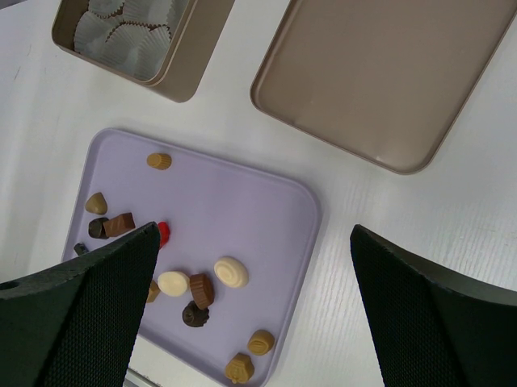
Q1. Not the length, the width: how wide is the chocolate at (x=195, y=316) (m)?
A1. 0.027

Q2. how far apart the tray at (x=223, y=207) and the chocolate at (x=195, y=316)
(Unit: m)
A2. 0.117

